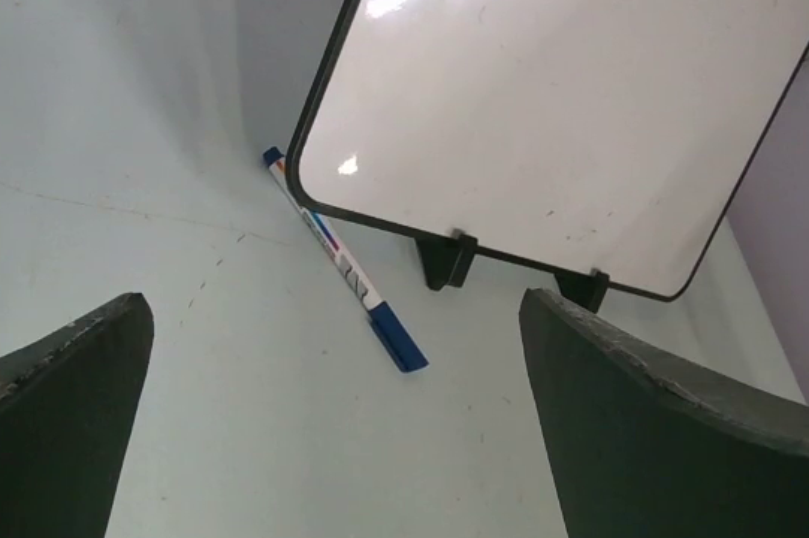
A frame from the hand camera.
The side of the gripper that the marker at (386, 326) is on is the right.
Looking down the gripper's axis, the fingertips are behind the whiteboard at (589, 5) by twenty-five centimetres.
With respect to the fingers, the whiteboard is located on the right.
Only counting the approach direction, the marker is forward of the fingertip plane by ten centimetres.
